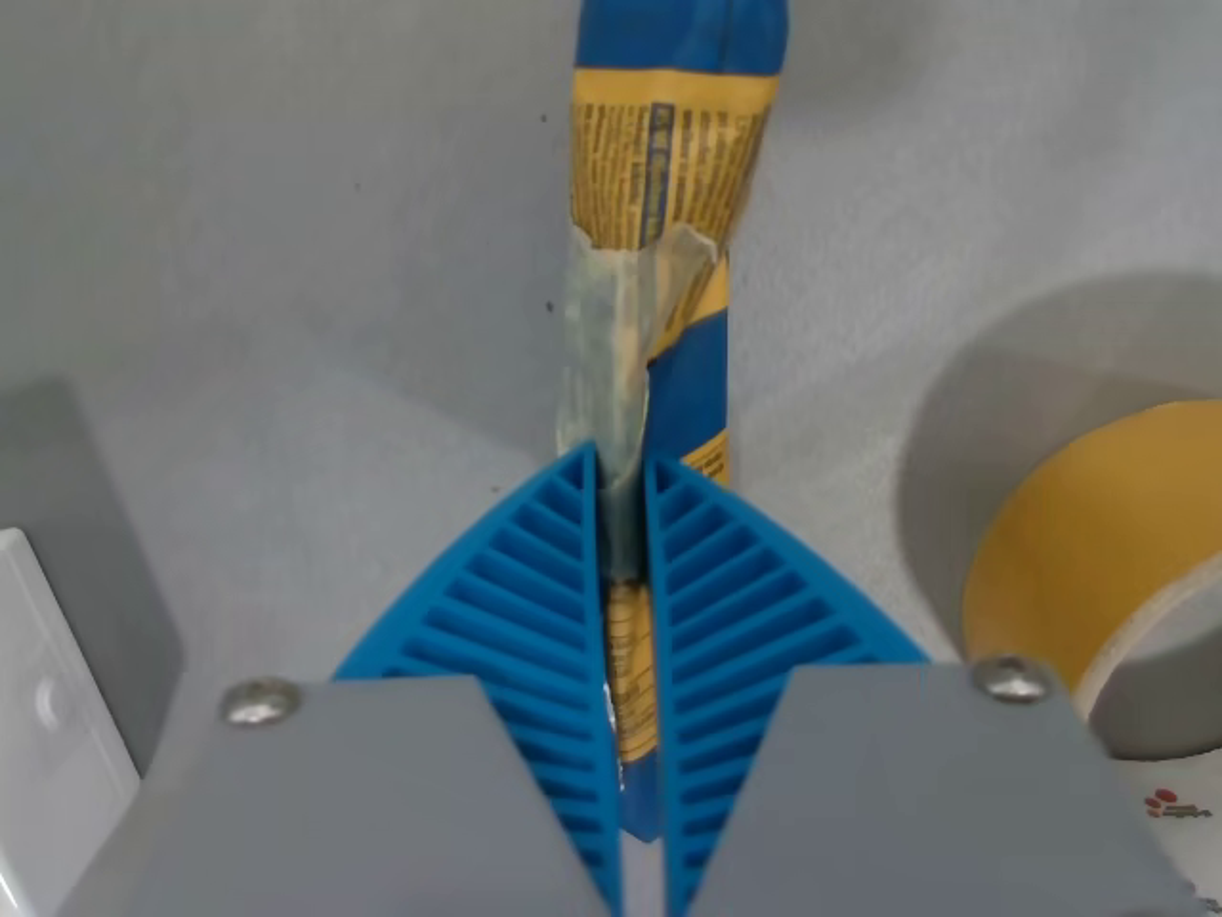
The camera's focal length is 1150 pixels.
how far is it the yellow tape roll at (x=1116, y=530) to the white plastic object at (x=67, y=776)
188 mm
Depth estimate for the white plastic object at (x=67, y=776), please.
206 mm
